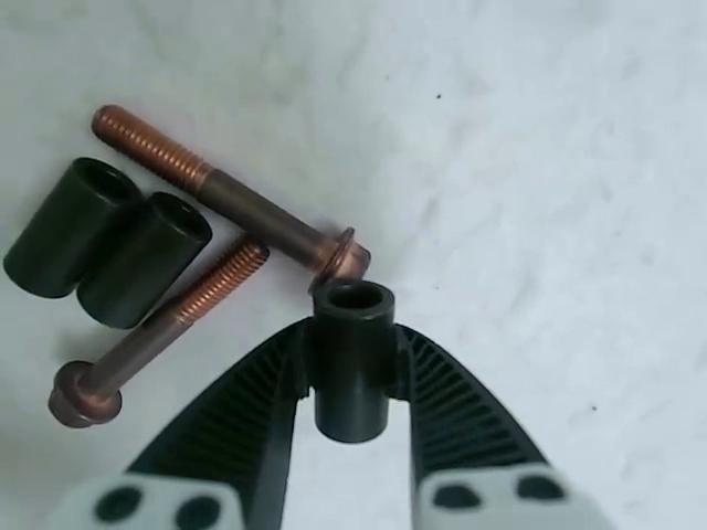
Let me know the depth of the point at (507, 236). 13.8 centimeters
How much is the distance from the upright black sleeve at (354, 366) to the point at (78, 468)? 10.9 centimeters
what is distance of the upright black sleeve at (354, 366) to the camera 11.5 centimeters
